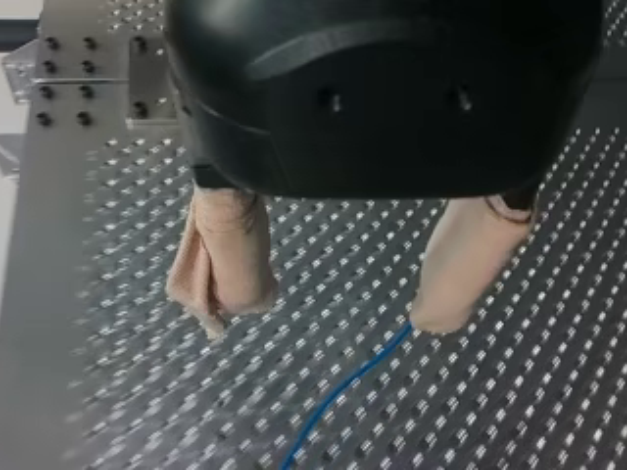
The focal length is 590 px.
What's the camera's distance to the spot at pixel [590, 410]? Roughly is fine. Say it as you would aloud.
three hundred eighty-two millimetres
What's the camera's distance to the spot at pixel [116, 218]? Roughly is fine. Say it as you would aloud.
four hundred twenty-one millimetres
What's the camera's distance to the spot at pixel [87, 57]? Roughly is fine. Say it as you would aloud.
five hundred ten millimetres
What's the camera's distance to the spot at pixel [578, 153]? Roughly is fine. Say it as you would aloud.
five hundred twenty-two millimetres
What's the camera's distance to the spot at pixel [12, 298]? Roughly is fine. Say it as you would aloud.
three hundred seventy-six millimetres
